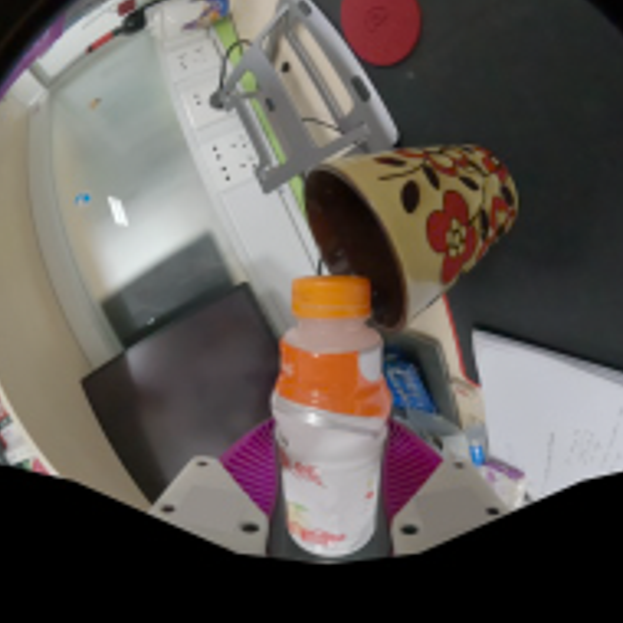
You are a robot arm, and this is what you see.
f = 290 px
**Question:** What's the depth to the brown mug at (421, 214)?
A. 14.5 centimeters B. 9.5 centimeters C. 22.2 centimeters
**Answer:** B. 9.5 centimeters

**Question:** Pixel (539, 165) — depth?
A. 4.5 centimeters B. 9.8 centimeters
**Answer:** B. 9.8 centimeters

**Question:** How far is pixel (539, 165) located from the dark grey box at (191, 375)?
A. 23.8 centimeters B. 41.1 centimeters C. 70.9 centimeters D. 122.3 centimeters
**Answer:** B. 41.1 centimeters

